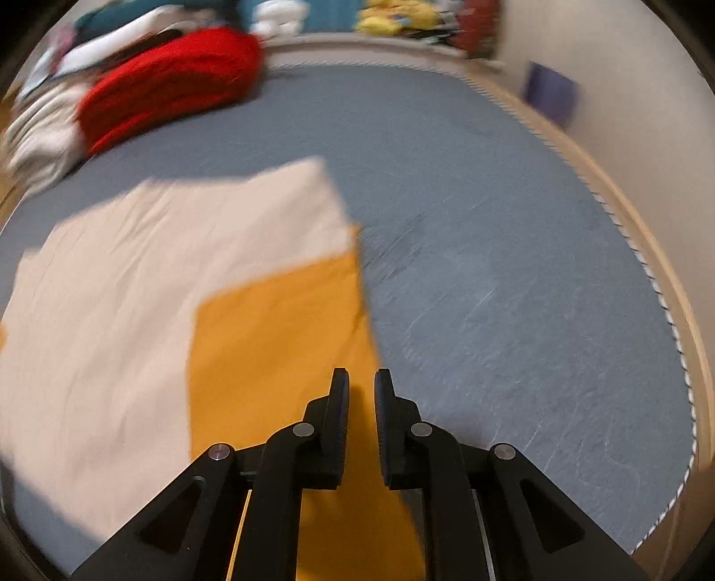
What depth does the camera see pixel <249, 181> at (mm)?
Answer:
326
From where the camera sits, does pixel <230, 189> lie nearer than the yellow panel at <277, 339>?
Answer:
No
